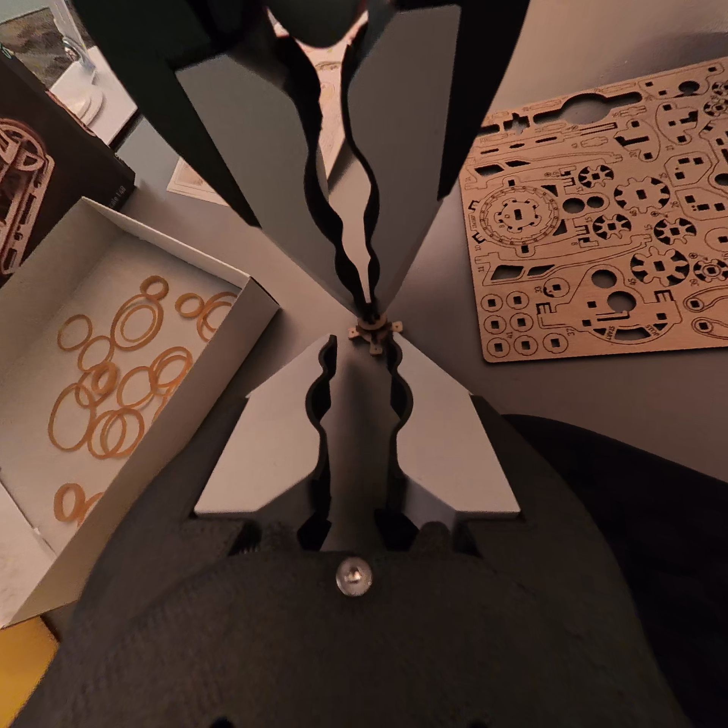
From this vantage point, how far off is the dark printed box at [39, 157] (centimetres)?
20.4 cm.
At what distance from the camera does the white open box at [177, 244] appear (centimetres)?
18.1 cm.
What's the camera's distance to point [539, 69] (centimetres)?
19.9 cm.
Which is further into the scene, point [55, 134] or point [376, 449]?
Point [55, 134].
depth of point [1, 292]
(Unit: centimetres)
20.3 cm.
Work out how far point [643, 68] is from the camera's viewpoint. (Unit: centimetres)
18.1 cm.
